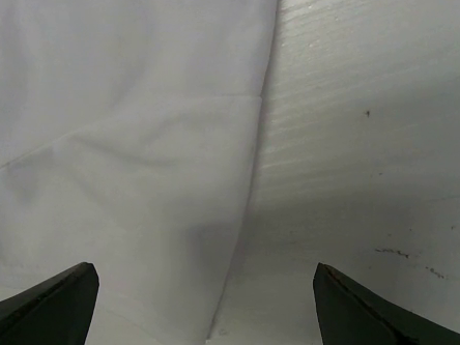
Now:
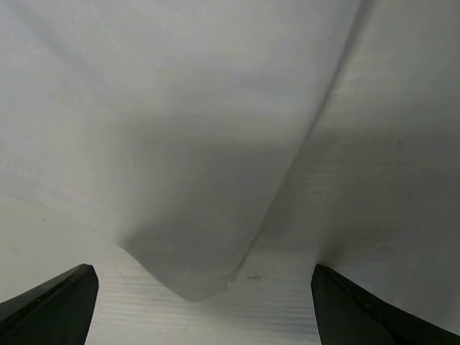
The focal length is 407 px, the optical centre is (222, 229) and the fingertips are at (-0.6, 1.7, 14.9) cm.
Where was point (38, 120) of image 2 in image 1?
[79, 239]
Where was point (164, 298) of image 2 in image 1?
out of view
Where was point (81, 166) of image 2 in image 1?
[106, 266]
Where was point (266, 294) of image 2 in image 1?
out of view
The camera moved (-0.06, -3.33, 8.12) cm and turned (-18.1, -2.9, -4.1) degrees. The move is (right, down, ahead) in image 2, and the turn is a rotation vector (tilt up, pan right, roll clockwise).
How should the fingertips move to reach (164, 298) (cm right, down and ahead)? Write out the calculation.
Same point in image 1: out of view, so can't triangulate
Depth ≈ 18.9 cm
Right of the camera = (x - centre x) · depth / focal length = (164 - 222) · 18.9 / 407 = -2.7 cm
Down from the camera = (y - centre y) · depth / focal length = (298 - 229) · 18.9 / 407 = 3.2 cm
From the fingertips = (right, down, depth) - fingertips = (-2.7, 3.2, 18.9) - (-0.6, 1.7, 14.9) = (-2.1, 1.5, 4.0) cm
Between the fingers? no
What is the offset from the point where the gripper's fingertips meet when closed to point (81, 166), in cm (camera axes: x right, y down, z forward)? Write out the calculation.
Same point in image 1: (106, 266)
Lens distortion: small
With the camera's turn undone = (106, 266) rotated by (18.1, 2.9, 4.1) degrees = (128, 128)
Disparity in x = 128 - 81 = 47 px
Pixels from centre = 128 - 222 = -94 px
Depth = (focal length · move right - pixels from centre · move ahead) / disparity = (407 · (-0.06) - (-94) · 8.12) / 47 = (-24.42 - (-763.28)) / 47 = 738.86 / 47 = 15.7 cm
Right of the camera = (x - centre x) · depth / focal length = (81 - 222) · 15.7 / 407 = -5.4 cm
Down from the camera = (y - centre y) · depth / focal length = (166 - 229) · 15.7 / 407 = -2.4 cm
From the fingertips = (right, down, depth) - fingertips = (-5.4, -2.4, 15.7) - (-0.6, 1.7, 14.9) = (-4.8, -4.1, 0.8) cm
Between the fingers? no
